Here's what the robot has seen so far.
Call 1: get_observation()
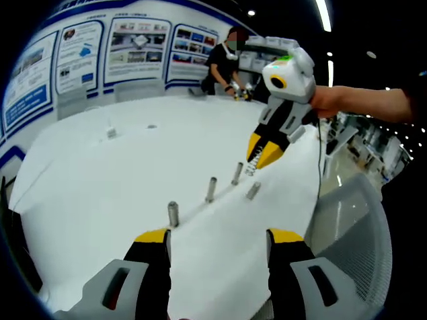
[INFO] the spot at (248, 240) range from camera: 21 cm
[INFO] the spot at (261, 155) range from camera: 21 cm
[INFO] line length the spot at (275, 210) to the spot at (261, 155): 15 cm
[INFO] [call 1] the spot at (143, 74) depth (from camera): 165 cm
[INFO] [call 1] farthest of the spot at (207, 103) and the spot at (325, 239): the spot at (207, 103)
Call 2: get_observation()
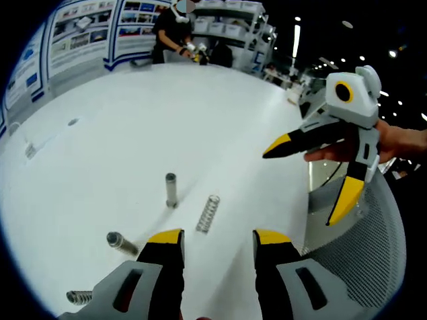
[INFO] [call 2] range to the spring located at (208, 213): 18 cm
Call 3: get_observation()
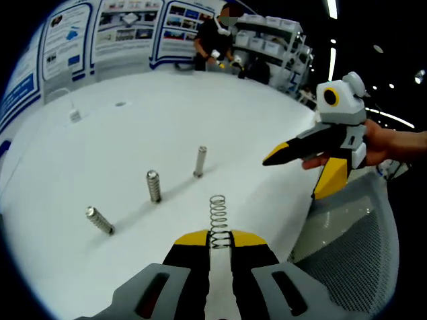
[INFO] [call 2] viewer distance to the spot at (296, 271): 5 cm
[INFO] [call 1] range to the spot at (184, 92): 237 cm
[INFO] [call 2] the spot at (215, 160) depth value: 25 cm
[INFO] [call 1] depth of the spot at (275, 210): 28 cm
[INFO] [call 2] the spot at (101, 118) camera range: 28 cm
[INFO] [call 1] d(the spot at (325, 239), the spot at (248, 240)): 19 cm
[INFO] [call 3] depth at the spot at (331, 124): 16 cm
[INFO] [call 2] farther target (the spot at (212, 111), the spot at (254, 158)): the spot at (212, 111)
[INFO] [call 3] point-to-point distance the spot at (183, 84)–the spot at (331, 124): 71 cm
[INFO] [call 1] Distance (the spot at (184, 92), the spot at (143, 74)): 89 cm
